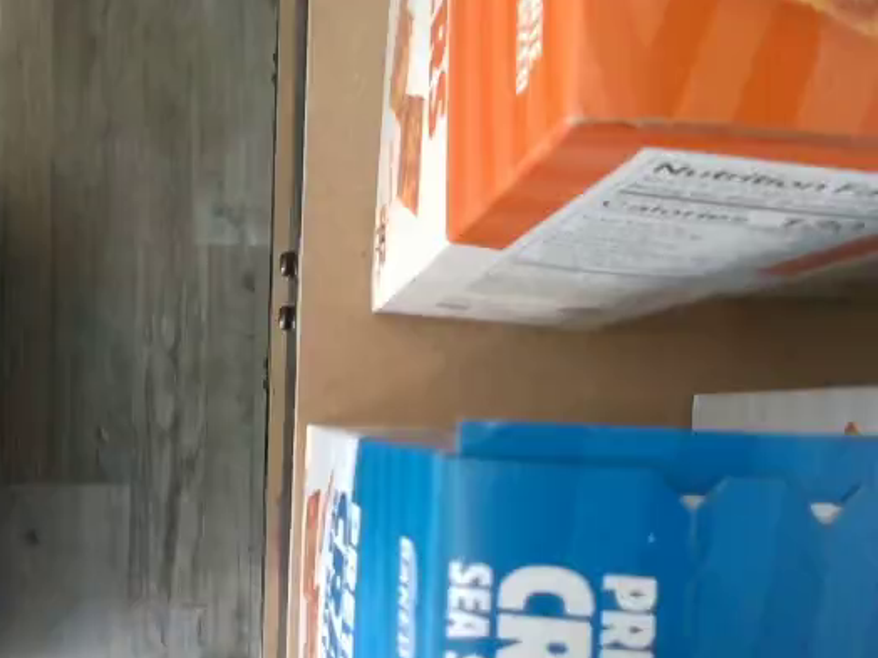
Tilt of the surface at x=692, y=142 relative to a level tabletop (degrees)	83
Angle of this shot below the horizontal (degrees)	80
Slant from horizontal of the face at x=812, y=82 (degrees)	4
